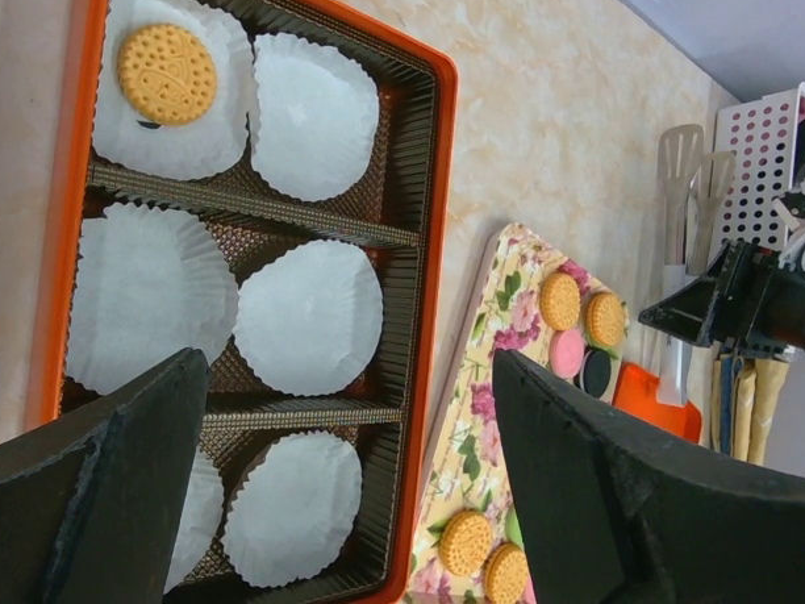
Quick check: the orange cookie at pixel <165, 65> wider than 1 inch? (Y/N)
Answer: Y
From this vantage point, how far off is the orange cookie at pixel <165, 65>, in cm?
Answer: roughly 27.7 centimetres
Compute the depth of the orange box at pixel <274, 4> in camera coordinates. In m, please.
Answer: roughly 0.284 metres
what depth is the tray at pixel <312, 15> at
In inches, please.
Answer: roughly 11.6 inches
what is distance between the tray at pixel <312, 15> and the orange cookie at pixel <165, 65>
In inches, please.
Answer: roughly 3.2 inches
